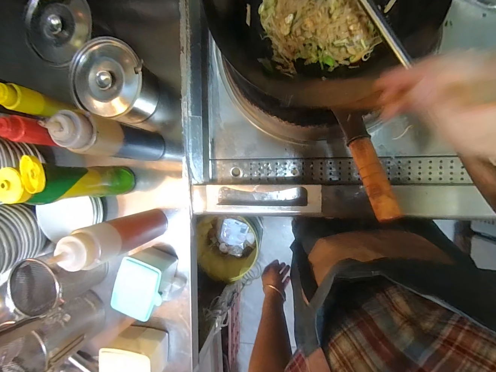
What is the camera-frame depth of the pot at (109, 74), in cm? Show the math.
Edge pixels: (70, 80), (157, 80)
Physical span across the view ≈ 18.5 cm
Apparent span = 157 - 70 = 87 px
Focal length ≈ 240 px
Distance from the camera = focal length × physical span / apparent span = 240 × 18.5 / 87 = 51.0 cm
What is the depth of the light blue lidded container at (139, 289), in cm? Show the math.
Edge pixels: (155, 248), (130, 317)
Physical span across the view ≈ 16.0 cm
Apparent span = √((155 - 130)² + (317 - 248)²) = 73 px
Distance from the camera = focal length × physical span / apparent span = 240 × 16.0 / 73 = 52.6 cm
